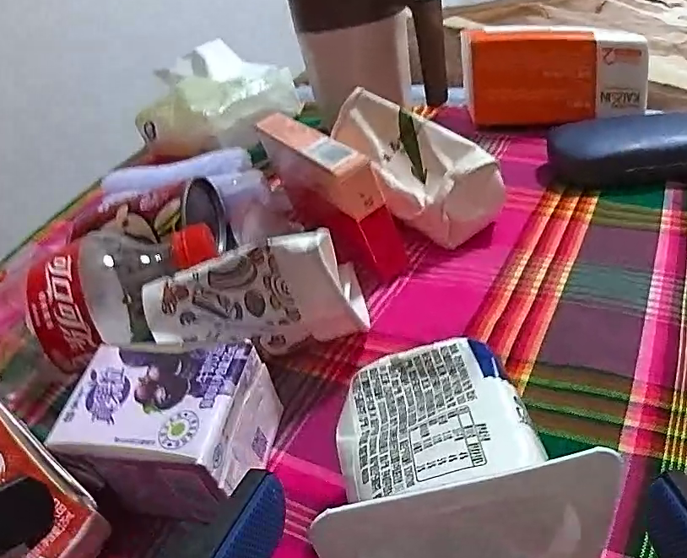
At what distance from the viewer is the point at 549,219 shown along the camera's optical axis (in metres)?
0.248

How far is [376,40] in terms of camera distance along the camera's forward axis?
34.4 cm

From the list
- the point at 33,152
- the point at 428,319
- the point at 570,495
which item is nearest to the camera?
the point at 570,495

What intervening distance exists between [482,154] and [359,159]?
0.062 metres

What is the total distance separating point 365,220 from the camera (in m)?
0.214

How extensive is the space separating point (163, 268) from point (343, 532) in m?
0.172

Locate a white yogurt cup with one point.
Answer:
[448, 484]

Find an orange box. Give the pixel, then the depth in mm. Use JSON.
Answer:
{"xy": [549, 75], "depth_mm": 313}

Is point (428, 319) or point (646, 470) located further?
point (428, 319)

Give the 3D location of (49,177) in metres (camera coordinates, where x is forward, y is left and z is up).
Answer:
(1.130, 0.740, 0.265)

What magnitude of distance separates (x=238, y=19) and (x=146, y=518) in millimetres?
1420

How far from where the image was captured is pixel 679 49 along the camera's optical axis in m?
0.706

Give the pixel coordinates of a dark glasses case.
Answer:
(655, 147)

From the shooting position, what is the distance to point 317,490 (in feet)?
0.517

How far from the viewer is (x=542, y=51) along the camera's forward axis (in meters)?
0.306

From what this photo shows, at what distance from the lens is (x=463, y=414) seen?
4.38 inches

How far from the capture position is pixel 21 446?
13.1cm

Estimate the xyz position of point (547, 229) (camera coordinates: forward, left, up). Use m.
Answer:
(0.242, -0.099, 0.026)

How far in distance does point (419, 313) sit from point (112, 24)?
4.157ft

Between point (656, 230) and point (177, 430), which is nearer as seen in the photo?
point (177, 430)
